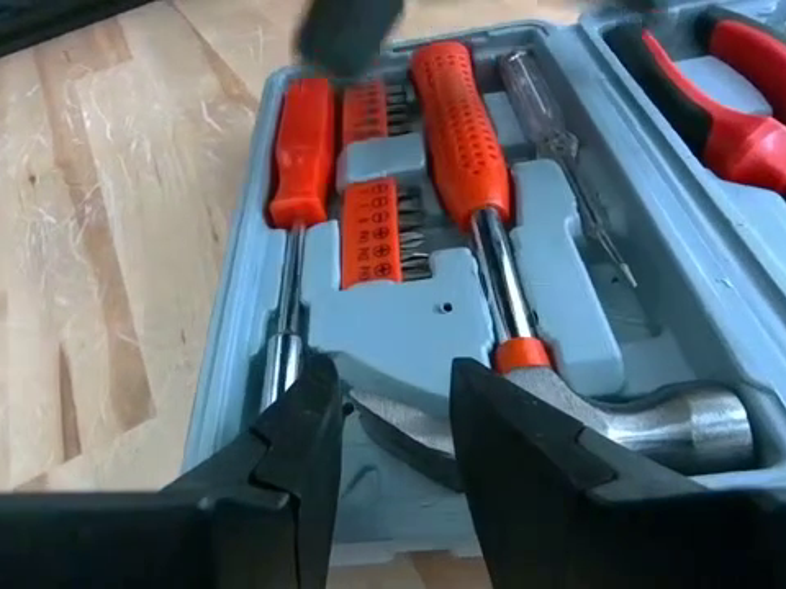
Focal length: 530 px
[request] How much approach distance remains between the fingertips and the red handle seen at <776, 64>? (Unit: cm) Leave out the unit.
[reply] 6.2
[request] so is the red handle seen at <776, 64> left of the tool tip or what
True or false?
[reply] False.
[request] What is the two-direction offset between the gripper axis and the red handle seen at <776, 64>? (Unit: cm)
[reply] right: 10.5, then up: 6.5
